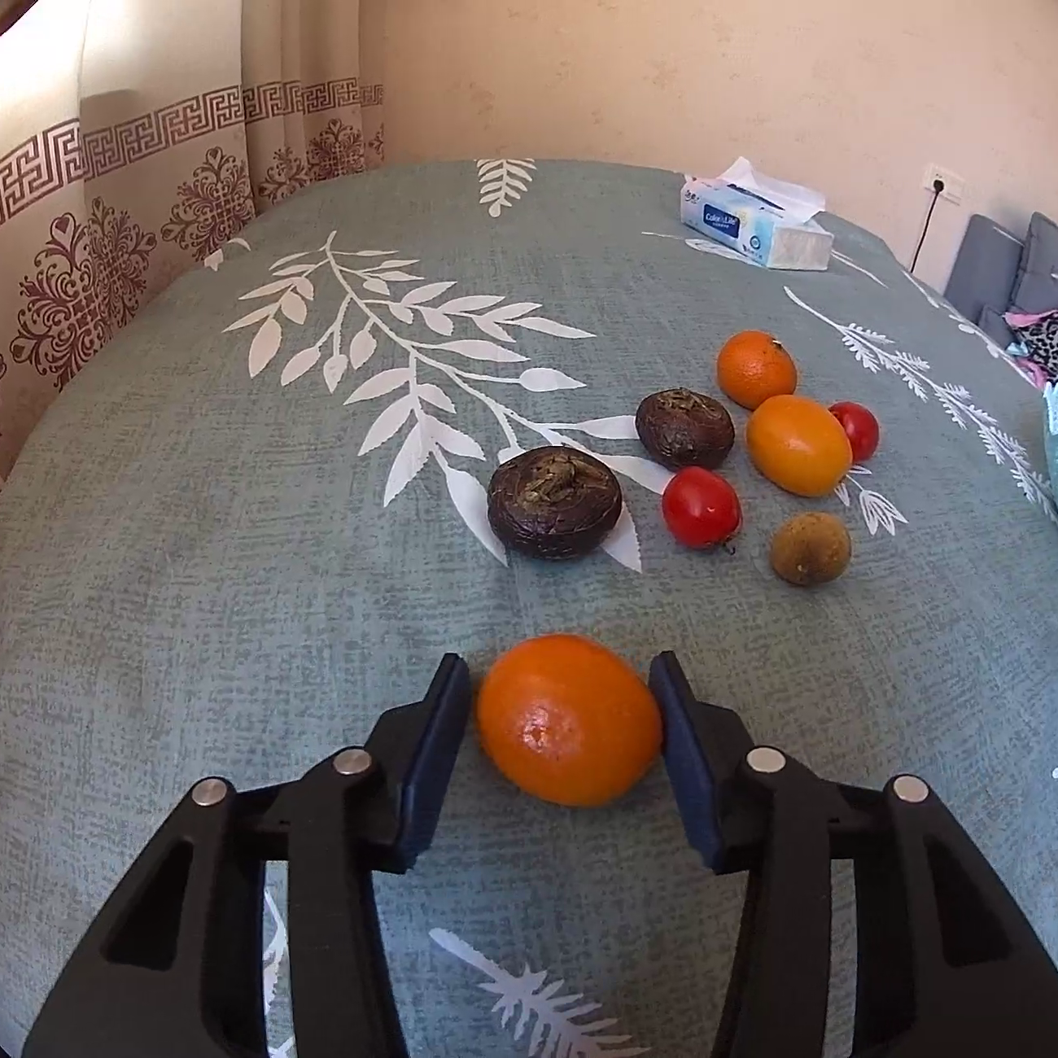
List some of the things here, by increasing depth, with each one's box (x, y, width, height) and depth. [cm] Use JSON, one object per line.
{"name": "red cherry tomato", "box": [662, 466, 79, 83], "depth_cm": 15.4}
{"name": "red cherry tomato", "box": [828, 402, 52, 61], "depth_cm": 19.2}
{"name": "tissue pack", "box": [680, 177, 153, 93], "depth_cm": 33.5}

